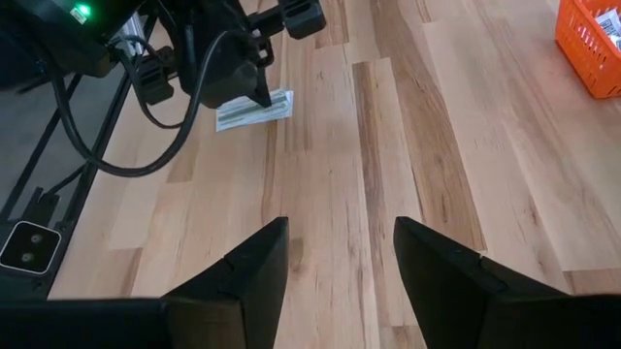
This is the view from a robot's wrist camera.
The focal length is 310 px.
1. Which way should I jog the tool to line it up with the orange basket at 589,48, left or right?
right
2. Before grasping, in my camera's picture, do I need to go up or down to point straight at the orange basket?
up
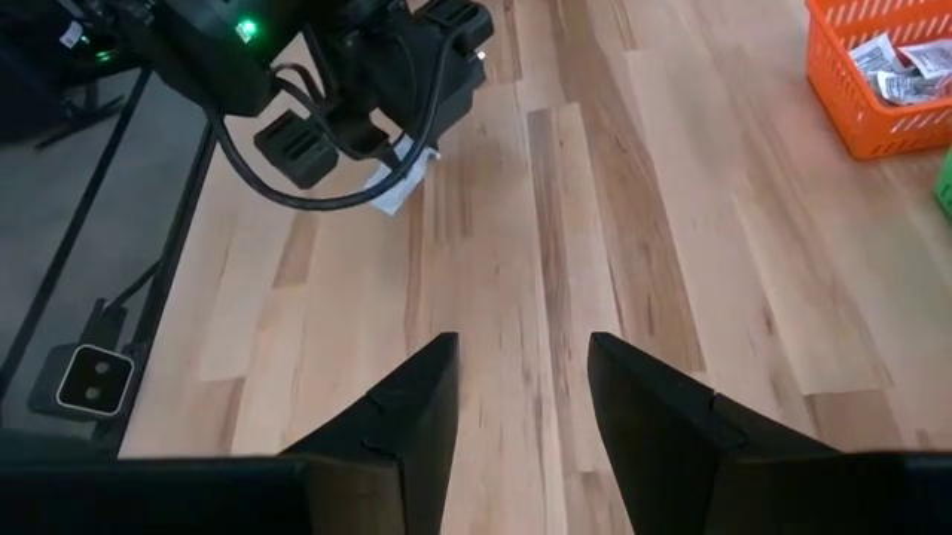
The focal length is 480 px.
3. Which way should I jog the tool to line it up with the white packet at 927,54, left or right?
right
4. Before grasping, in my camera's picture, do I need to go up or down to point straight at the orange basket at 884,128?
up
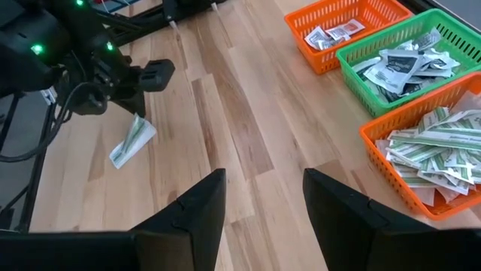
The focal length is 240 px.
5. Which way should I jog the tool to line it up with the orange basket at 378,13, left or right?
right
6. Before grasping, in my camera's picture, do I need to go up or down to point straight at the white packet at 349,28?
up
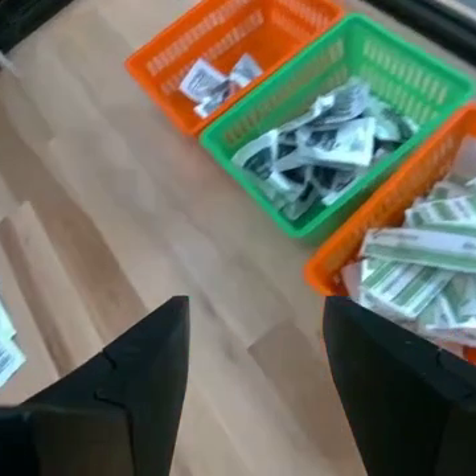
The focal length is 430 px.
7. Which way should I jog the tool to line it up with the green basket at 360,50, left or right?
right
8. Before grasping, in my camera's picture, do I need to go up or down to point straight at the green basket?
up
